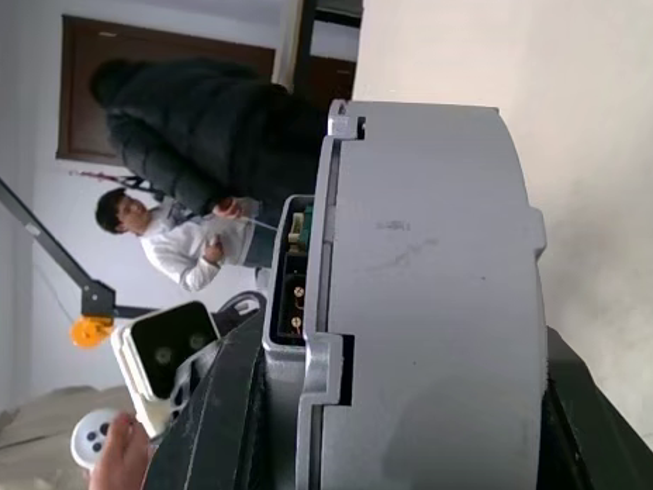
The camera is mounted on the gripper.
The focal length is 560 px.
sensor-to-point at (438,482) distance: 6.2 centimetres
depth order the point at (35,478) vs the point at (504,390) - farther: The point at (35,478)
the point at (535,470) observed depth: 6.2 centimetres
